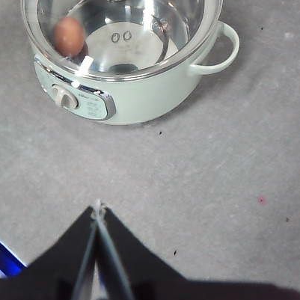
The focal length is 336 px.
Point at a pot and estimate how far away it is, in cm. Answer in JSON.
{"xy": [139, 96], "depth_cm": 39.8}
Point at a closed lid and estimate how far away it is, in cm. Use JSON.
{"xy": [170, 7], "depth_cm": 47.2}
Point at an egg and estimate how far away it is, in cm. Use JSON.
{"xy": [70, 35], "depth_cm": 46.8}
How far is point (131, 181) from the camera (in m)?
0.47
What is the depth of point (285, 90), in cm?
49.2
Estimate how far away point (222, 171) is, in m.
0.46
